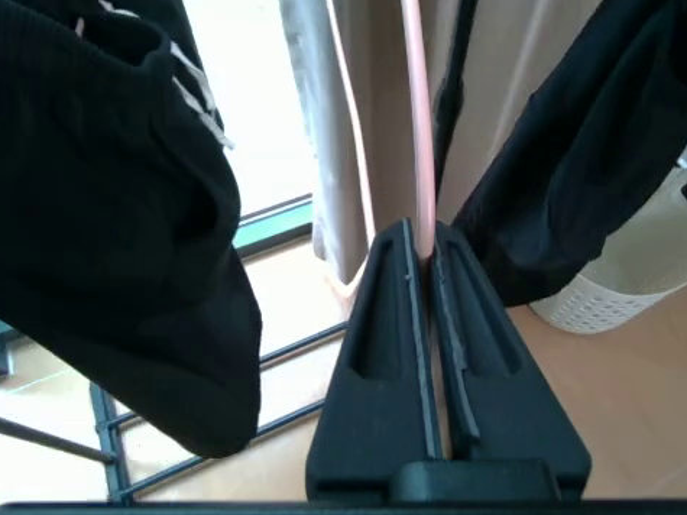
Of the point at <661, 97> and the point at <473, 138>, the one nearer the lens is the point at <661, 97>.
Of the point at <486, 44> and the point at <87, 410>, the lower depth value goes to the point at <486, 44>.
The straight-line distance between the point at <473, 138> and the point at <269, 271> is 69.5 centimeters.
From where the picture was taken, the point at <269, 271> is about 136.0 centimeters away.
